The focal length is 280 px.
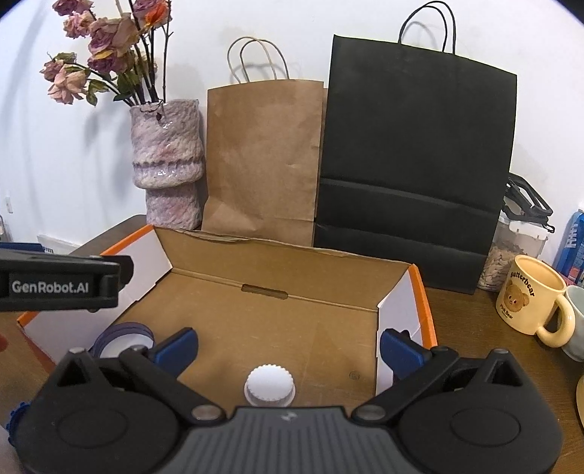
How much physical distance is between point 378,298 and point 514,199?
24.9 centimetres

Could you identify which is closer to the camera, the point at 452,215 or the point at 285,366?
the point at 285,366

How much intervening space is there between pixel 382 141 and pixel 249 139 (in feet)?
0.68

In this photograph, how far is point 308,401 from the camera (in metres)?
0.20

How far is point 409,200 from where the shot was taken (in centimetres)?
34.1

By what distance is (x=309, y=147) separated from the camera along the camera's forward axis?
401 millimetres

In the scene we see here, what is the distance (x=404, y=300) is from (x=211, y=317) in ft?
0.67

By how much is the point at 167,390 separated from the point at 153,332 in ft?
0.79

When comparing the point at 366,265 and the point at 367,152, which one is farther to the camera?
the point at 367,152

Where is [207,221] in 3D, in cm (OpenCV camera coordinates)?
(-15.3, -2.9, 49.4)

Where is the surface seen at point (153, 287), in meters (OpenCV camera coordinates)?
(-0.182, 0.062, 0.330)

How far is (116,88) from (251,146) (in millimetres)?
283

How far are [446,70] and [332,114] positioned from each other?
0.543 feet

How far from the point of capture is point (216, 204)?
1.602ft

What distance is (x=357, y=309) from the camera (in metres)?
0.31

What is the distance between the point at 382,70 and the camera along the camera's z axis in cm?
29.4

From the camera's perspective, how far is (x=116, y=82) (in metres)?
0.40

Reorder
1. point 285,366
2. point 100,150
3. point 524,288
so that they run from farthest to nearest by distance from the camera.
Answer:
1. point 100,150
2. point 524,288
3. point 285,366

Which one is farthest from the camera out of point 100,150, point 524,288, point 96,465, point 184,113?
point 100,150

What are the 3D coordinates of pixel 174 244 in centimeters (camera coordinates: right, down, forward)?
(-15.7, 0.8, 35.0)

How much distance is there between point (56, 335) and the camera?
18.4cm

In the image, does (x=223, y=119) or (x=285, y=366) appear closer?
(x=285, y=366)

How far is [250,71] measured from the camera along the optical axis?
43.2 centimetres
